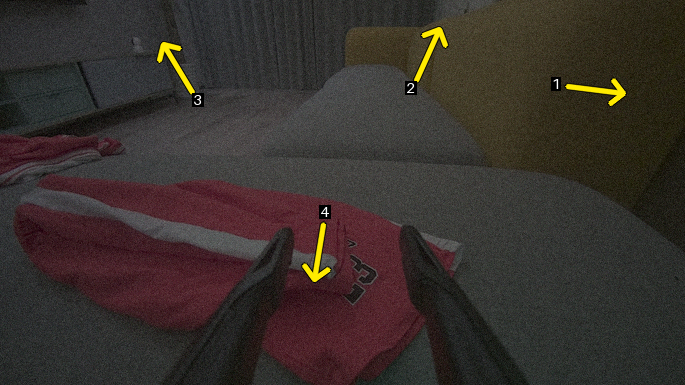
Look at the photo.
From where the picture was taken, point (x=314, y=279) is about 0.18 m away.
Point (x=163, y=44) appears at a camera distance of 2.82 m.
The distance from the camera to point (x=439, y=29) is 1.40 m.
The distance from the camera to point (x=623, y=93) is 0.44 m.
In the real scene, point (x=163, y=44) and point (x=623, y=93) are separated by 3.82 m, point to point.
